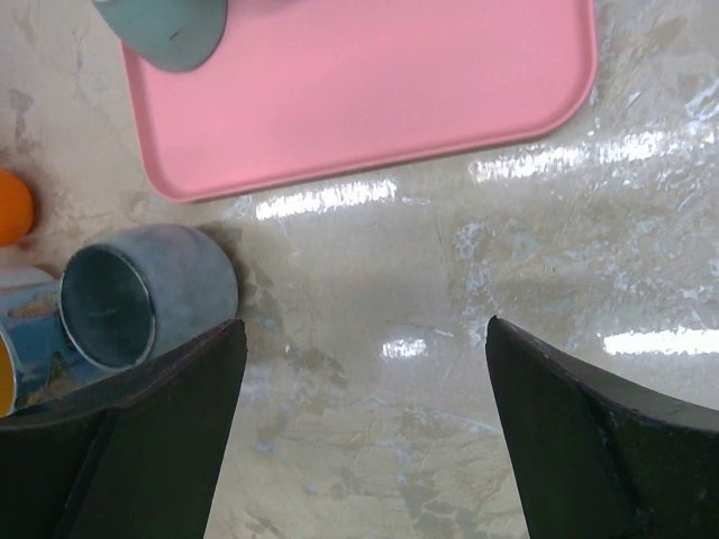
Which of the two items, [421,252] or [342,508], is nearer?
[421,252]

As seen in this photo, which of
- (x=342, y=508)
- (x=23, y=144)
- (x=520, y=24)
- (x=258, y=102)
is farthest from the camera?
(x=23, y=144)

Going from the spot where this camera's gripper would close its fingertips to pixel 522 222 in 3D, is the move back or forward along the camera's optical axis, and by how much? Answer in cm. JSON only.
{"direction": "forward", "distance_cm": 10.3}

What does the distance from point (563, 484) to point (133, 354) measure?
0.257 metres

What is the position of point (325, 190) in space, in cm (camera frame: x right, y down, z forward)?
(-2.9, -5.7, 29.4)

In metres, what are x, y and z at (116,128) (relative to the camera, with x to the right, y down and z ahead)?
(-0.202, -0.119, 0.351)

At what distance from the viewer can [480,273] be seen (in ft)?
0.874

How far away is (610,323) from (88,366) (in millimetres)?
336

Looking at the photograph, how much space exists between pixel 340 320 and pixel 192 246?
0.359ft

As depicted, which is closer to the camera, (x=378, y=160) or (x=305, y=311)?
(x=378, y=160)

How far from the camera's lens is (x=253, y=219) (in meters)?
0.318

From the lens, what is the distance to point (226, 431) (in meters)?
0.129

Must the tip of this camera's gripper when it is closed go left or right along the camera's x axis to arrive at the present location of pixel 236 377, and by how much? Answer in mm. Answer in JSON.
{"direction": "left", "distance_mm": 40}

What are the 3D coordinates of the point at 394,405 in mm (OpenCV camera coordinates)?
(18, 88, 301)

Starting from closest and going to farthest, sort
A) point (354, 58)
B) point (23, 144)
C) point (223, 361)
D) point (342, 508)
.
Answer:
point (223, 361), point (354, 58), point (342, 508), point (23, 144)

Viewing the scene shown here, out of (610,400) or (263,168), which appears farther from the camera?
(263,168)

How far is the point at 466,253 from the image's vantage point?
0.267m

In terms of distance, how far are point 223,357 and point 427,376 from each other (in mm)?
187

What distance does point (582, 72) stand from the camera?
227mm

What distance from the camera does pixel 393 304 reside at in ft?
0.951

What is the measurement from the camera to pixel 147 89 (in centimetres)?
33.0

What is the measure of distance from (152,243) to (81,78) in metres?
0.195

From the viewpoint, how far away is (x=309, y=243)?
1.000 ft

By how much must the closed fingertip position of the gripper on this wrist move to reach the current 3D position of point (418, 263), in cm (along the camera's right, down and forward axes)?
(3.3, -2.6, 13.0)

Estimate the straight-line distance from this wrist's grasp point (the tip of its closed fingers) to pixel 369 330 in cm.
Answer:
15.1

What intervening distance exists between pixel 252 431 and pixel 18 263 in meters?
0.289

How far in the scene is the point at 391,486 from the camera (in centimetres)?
31.3
